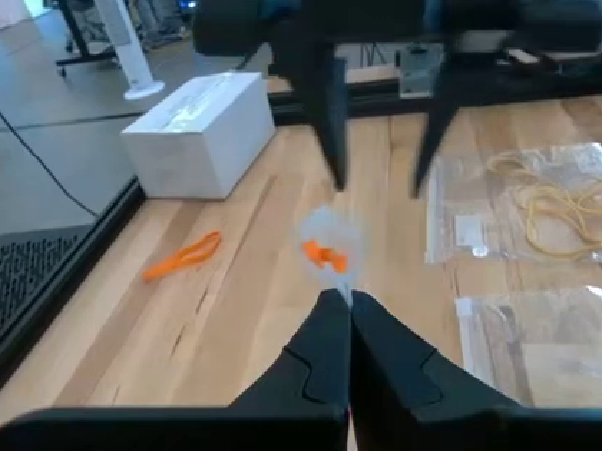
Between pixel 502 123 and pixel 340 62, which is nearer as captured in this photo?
pixel 340 62

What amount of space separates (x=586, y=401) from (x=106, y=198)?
2139mm

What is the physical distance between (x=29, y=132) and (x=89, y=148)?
0.752 m

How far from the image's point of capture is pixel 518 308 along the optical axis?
30.5 centimetres

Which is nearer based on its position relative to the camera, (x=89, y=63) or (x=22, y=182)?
(x=22, y=182)

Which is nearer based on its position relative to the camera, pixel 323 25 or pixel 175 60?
pixel 323 25

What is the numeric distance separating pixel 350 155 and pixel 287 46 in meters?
0.296

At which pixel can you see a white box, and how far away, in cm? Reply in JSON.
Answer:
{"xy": [202, 131], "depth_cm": 45.1}

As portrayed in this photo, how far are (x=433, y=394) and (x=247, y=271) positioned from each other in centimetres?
33.7

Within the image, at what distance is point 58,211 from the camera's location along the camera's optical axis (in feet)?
6.891

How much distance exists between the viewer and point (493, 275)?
0.333 meters

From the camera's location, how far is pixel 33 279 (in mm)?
699

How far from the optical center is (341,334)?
3.17 inches

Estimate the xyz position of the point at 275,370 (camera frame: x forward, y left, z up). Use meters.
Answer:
(0.067, 0.004, -0.021)

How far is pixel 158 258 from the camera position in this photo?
1.407 feet

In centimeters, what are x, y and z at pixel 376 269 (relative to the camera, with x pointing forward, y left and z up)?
(36.2, -5.9, -3.5)

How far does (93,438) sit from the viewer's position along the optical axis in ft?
0.113

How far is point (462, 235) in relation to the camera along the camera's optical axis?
37.4 cm
